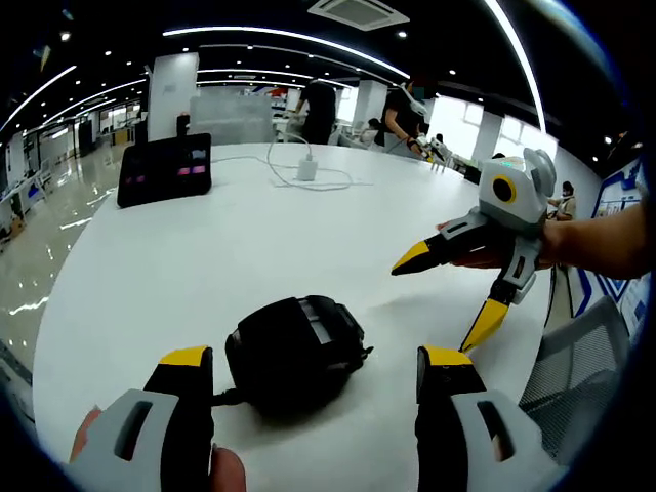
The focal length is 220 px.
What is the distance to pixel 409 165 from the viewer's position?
1.127 metres

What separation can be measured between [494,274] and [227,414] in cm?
47.4

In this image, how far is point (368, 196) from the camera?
52.4cm

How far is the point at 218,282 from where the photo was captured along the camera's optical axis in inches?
8.93

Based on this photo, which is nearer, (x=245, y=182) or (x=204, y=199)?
(x=204, y=199)

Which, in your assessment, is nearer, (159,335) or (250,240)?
(159,335)

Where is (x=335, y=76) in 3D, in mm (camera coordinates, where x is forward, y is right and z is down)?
(5098, 417, -5248)

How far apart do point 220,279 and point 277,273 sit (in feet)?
0.225

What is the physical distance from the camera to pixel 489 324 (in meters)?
0.126

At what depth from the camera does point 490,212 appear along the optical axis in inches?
6.94

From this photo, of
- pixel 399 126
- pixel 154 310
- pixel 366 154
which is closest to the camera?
pixel 154 310

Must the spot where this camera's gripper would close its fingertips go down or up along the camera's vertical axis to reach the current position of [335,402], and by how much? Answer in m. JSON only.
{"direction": "down", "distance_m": 0.066}

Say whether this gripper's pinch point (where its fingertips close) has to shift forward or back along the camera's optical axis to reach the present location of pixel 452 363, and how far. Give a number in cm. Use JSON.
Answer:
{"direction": "back", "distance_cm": 3.7}

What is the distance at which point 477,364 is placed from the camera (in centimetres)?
17.3

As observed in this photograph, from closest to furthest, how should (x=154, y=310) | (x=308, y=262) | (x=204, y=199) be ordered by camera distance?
(x=154, y=310) → (x=308, y=262) → (x=204, y=199)

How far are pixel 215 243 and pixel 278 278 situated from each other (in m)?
0.113

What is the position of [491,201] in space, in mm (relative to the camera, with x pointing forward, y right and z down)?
(164, 169, -47)

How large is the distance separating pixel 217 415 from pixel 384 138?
165.2 centimetres

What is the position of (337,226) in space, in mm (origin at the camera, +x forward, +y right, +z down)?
(371, 27, -38)

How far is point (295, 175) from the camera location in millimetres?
570

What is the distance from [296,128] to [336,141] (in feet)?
2.283

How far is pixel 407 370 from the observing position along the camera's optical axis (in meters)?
0.171

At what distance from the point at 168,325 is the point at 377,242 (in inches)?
12.49

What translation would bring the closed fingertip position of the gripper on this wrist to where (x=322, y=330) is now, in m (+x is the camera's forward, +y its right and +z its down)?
(-0.012, -0.003, -0.017)

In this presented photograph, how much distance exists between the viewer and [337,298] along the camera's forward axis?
23.7 cm

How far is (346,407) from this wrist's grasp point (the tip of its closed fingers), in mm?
76

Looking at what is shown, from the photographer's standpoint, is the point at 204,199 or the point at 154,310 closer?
the point at 154,310
